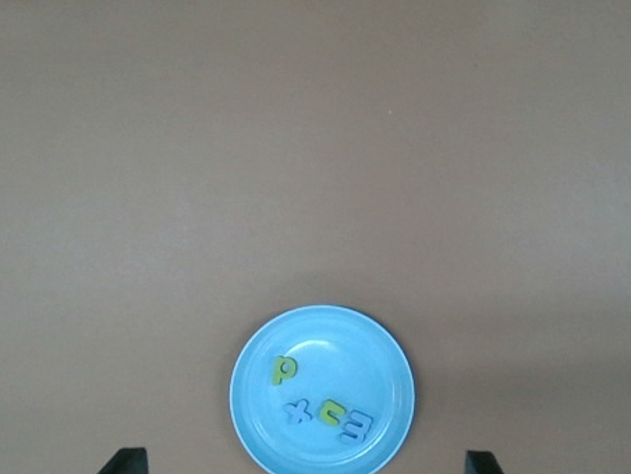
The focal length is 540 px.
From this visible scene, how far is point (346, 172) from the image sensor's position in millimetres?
614

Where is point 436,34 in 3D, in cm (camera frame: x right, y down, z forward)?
(13.8, -22.9, 62.2)

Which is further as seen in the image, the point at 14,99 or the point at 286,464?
the point at 14,99

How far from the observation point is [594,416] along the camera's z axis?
0.581 m

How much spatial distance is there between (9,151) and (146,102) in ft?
0.543

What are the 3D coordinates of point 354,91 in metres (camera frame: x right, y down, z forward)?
(0.044, -0.163, 0.620)

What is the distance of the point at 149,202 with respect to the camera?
0.619m

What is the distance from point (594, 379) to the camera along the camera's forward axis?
1.916 ft

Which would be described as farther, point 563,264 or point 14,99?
point 14,99

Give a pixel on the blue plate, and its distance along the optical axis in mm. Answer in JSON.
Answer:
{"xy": [273, 441], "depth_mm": 584}

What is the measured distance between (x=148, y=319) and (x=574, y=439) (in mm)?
500

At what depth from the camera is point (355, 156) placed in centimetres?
61.5

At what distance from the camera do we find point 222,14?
2.078 ft

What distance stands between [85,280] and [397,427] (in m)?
0.384

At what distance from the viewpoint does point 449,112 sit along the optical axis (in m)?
0.615

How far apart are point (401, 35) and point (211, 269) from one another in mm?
341

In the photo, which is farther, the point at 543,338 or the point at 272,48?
the point at 272,48

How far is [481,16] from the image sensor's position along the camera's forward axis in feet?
2.040
